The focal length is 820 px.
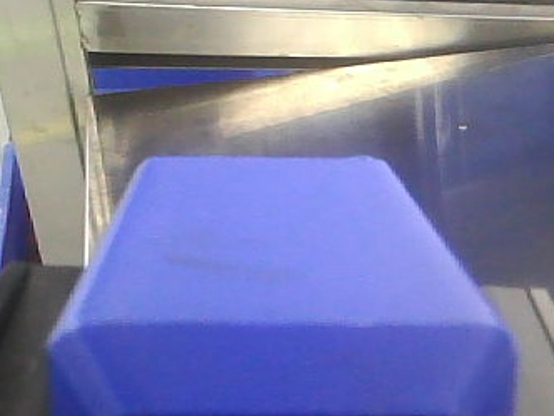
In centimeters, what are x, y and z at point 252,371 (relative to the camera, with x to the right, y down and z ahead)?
(-0.2, 1.4, 7.0)

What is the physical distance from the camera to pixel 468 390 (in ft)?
0.227

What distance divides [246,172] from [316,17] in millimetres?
536

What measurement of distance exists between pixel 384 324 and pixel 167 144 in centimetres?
49.6

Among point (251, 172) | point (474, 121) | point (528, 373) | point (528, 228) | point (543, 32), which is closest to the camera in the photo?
point (528, 373)

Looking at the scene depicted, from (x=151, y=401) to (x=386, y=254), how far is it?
0.097 ft

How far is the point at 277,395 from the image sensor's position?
6.9 cm

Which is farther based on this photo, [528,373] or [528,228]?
[528,228]

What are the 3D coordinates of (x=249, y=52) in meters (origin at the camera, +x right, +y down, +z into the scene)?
(-0.022, -0.120, 0.632)

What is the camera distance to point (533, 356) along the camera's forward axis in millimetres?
95

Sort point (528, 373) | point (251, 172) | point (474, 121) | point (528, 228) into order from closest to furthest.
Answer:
1. point (528, 373)
2. point (251, 172)
3. point (528, 228)
4. point (474, 121)

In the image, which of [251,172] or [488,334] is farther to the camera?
[251,172]

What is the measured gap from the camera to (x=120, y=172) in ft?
1.738

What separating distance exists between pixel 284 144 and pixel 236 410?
49.2 cm

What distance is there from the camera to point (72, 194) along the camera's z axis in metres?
0.658

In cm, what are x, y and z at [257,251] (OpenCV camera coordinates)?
(-0.2, 0.4, 8.6)

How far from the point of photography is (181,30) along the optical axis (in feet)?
2.004

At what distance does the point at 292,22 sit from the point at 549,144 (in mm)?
211

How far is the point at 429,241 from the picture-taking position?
0.294 feet

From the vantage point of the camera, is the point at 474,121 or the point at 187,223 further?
the point at 474,121

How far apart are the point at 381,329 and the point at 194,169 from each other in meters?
0.048

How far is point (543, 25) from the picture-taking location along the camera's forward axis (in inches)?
27.00

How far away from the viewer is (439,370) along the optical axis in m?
0.070
